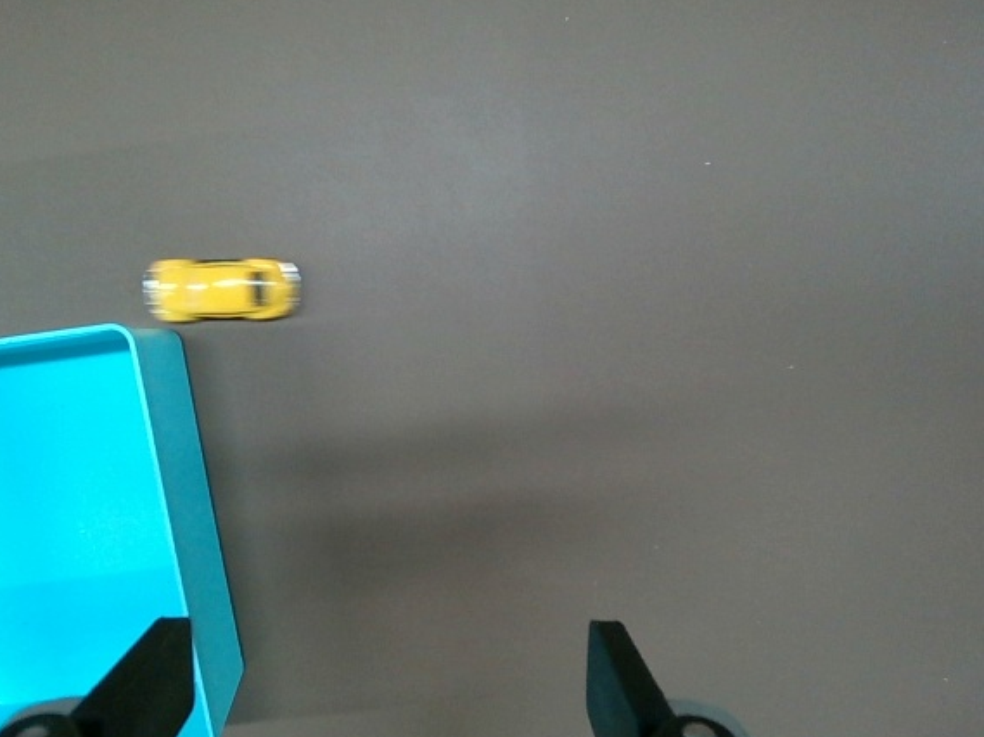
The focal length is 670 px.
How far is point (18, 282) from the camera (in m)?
0.53
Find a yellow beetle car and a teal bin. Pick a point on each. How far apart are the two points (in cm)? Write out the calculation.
Yellow beetle car: at (182, 289), depth ≈ 51.1 cm
Teal bin: at (47, 521), depth ≈ 55.1 cm
Difference in the image plane ≈ 22.6 cm
Depth difference = 55.1 − 51.1 = 4.0 cm
Distance = √(difference in the image plane² + depth difference²) = √(22.6² + 4.0²) = 23.0 cm
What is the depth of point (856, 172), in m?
0.51
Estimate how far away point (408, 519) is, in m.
0.55
